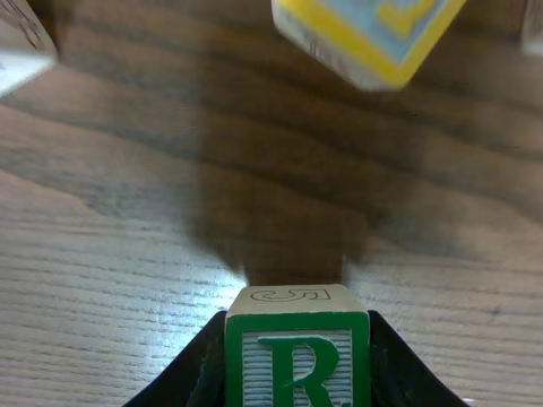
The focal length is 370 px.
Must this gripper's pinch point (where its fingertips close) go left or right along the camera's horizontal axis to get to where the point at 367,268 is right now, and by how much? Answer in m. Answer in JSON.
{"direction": "right", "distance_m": 0.025}

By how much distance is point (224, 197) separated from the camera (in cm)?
10.4

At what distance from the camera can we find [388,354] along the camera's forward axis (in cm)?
6.9

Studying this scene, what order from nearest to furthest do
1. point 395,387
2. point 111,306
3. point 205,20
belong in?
point 395,387 < point 205,20 < point 111,306

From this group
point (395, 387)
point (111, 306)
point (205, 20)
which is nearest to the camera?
point (395, 387)

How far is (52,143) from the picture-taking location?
0.10 meters

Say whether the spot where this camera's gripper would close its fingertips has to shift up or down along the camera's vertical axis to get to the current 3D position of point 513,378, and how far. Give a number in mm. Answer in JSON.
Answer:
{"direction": "down", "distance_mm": 27}

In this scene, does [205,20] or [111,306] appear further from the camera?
[111,306]

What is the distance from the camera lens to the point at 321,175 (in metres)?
0.10

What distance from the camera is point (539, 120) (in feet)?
0.32

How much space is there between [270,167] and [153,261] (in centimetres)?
4.5

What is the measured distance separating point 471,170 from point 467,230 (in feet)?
0.06

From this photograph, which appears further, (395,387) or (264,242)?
(264,242)

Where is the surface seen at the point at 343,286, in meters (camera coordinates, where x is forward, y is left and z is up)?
(0.101, -0.020, -0.023)

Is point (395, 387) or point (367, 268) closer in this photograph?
point (395, 387)

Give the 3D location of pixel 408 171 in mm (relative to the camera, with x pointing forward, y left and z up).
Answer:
(101, -39, 9)

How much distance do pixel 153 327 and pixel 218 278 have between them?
0.03 m

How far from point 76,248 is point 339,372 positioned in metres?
0.08

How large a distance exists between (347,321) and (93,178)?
0.08 metres

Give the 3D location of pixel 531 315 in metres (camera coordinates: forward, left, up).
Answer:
(0.115, -0.085, -0.037)

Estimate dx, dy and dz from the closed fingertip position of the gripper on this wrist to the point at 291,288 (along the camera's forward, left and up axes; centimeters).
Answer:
(0.5, -0.1, 1.0)

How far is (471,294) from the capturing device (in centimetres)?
11.2

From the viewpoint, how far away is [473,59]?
0.09 meters

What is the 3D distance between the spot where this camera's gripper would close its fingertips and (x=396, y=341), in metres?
0.03

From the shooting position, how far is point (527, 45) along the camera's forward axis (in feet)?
0.30

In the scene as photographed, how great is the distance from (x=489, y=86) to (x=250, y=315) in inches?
3.34

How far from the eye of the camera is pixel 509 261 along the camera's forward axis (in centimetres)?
10.9
